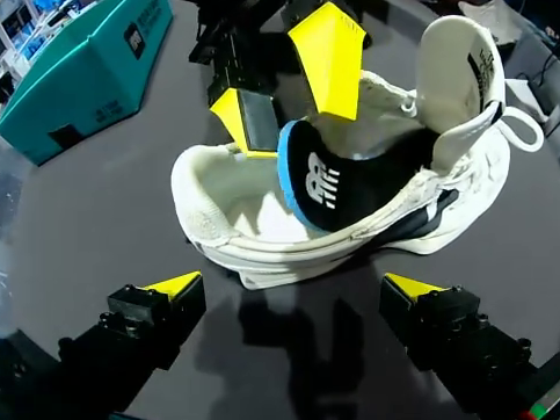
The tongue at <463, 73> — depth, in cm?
7.8cm
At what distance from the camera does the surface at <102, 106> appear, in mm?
259mm
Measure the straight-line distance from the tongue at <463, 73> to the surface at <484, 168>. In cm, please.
10.3cm
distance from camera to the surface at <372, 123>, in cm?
14.2cm
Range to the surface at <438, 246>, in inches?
7.0in
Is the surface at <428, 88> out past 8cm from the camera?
yes
